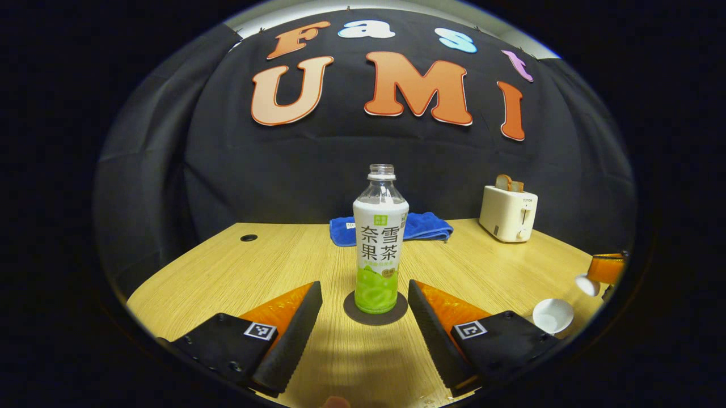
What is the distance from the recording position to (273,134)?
451 millimetres

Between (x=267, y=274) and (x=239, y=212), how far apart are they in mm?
366

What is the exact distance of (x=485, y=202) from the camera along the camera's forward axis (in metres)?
0.455

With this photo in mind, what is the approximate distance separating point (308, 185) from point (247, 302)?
39.4cm

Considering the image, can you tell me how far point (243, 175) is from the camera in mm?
477

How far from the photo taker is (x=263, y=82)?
376 millimetres

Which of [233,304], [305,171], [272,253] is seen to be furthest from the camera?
[305,171]

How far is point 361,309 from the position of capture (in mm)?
200

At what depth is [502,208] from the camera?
37.9 centimetres

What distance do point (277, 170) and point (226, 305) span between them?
0.427 metres

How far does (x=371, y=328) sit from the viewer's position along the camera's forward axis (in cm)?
17.3

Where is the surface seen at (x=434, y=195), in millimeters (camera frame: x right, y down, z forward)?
(228, -38, 539)

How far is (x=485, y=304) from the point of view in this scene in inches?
7.40

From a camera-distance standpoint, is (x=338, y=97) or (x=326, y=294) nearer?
(x=326, y=294)

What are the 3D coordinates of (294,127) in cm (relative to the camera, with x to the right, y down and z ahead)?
(-19.1, -25.5, 44.9)

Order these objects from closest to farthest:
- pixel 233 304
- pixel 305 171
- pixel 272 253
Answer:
pixel 233 304 → pixel 272 253 → pixel 305 171

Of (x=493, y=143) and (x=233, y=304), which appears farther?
(x=493, y=143)

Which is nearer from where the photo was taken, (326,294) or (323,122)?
(326,294)

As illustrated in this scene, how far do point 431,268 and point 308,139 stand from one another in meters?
0.474

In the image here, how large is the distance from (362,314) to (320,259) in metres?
0.169

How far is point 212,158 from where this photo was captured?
1.451ft

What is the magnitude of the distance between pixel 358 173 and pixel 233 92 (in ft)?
1.844

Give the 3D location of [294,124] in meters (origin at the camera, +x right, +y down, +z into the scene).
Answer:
(-0.193, -0.266, 0.445)
